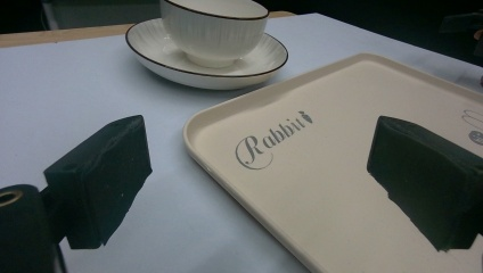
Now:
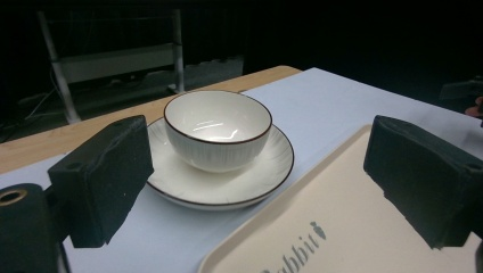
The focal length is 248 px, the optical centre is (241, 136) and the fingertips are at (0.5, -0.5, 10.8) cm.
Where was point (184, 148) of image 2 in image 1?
[179, 24]
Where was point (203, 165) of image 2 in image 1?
[197, 48]
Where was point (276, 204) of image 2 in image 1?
[266, 92]
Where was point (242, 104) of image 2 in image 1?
[240, 3]
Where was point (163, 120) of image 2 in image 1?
[159, 19]
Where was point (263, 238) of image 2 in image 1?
[252, 116]
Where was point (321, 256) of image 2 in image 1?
[306, 133]
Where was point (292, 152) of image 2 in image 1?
[285, 50]
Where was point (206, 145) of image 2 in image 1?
[201, 17]
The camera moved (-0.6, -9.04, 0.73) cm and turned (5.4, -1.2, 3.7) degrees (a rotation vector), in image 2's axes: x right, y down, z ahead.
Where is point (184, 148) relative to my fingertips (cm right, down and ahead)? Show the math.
In image 1: (179, 24)
Lens distortion: small
Without the rotation = (179, 24) rotated by (-5.4, 1.2, -3.7) degrees = (181, 55)
Parallax in y = 55 - 148 = -93 px
Pixels from centre = 55 - 136 = -81 px
Depth = (focal length · move down - pixels from centre · move ahead) / parallax = (248 · (-9.04) - (-81) · 0.73) / (-93) = (-2241.92 - (-59.13)) / (-93) = -2182.79 / (-93) = 23.5 cm
Right of the camera = (x - centre x) · depth / focal length = (184 - 241) · 23.5 / 248 = -5.4 cm
Down from the camera = (y - centre y) · depth / focal length = (148 - 136) · 23.5 / 248 = 1.1 cm
Offset = (right, down, depth) - fingertips = (-5.4, 1.1, 23.5) - (0.5, -0.5, 10.8) = (-5.9, 1.6, 12.7) cm
Between the fingers? no
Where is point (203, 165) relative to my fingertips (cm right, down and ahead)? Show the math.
In image 1: (197, 48)
Lens distortion: small
Without the rotation = (197, 48) rotated by (-5.4, 1.2, -3.7) degrees = (199, 77)
Parallax in y = 77 - 165 = -88 px
Pixels from centre = 77 - 136 = -59 px
Depth = (focal length · move down - pixels from centre · move ahead) / parallax = (248 · (-9.04) - (-59) · 0.73) / (-88) = (-2241.92 - (-43.07)) / (-88) = -2198.85 / (-88) = 25.0 cm
Right of the camera = (x - centre x) · depth / focal length = (203 - 241) · 25.0 / 248 = -3.8 cm
Down from the camera = (y - centre y) · depth / focal length = (165 - 136) · 25.0 / 248 = 2.9 cm
Offset = (right, down, depth) - fingertips = (-3.8, 2.9, 25.0) - (0.5, -0.5, 10.8) = (-4.3, 3.4, 14.2) cm
Between the fingers? no
